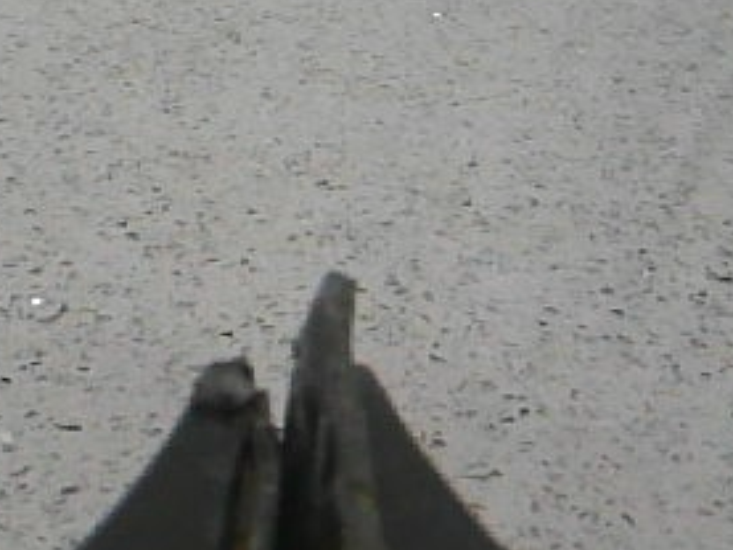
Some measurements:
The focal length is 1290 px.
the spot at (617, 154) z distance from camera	33.4 cm
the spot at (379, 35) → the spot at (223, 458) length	29.2 cm
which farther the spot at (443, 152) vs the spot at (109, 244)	The spot at (443, 152)
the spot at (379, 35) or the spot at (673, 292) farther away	The spot at (379, 35)
